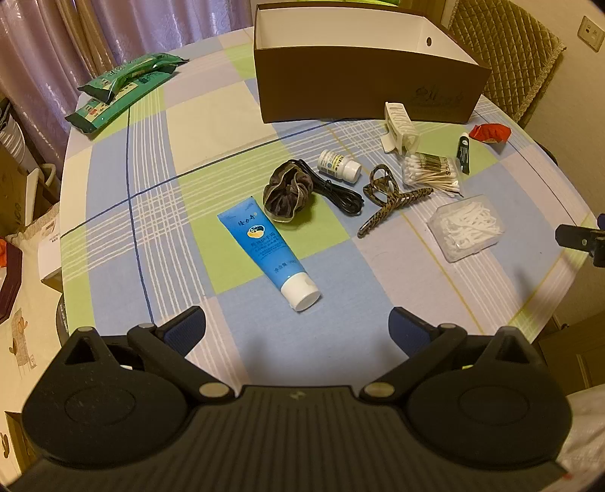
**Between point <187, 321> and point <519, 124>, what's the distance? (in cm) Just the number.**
110.7

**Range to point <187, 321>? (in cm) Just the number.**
11.6

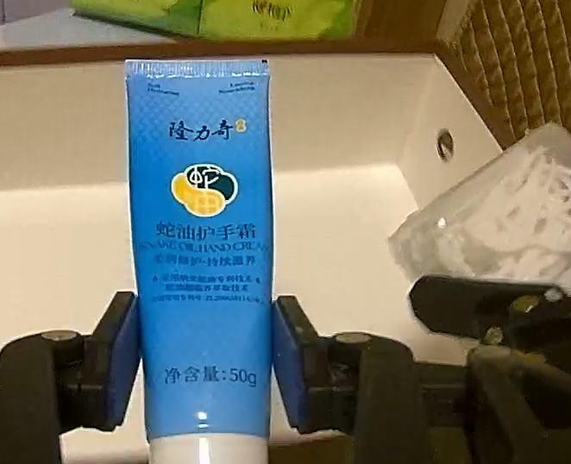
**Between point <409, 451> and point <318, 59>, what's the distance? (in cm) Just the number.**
34.3

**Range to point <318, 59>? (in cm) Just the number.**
39.0

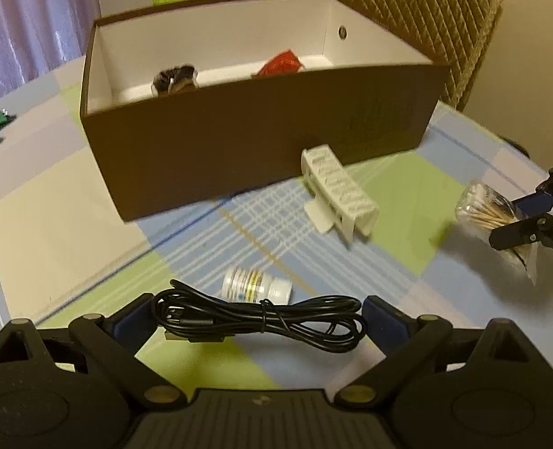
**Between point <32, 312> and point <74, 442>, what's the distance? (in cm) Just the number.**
23.9

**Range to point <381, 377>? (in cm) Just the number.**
6.7

